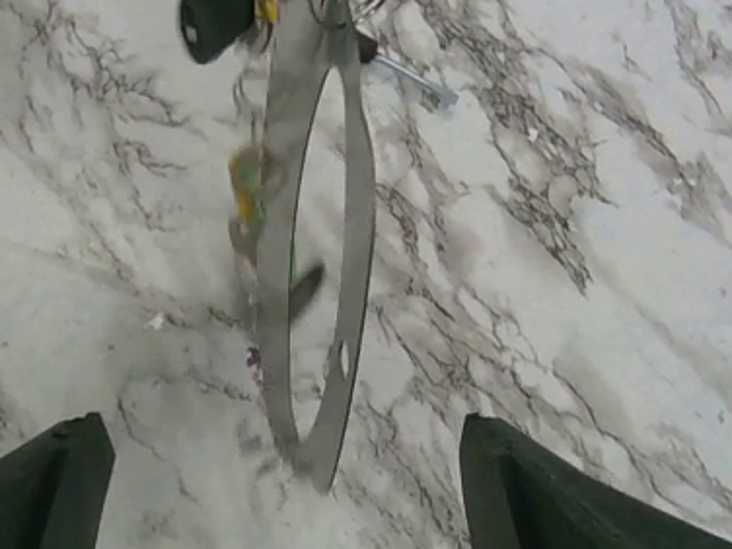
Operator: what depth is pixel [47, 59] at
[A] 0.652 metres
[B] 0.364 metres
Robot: [B]
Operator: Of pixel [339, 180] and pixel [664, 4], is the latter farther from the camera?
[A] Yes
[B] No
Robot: [A]
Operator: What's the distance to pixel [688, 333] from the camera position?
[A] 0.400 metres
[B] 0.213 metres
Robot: [A]
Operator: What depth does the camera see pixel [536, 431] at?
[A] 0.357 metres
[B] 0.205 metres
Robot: [A]
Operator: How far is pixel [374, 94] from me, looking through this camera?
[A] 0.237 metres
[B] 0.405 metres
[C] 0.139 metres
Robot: [B]
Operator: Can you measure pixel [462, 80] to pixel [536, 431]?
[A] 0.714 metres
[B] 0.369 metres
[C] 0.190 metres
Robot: [C]
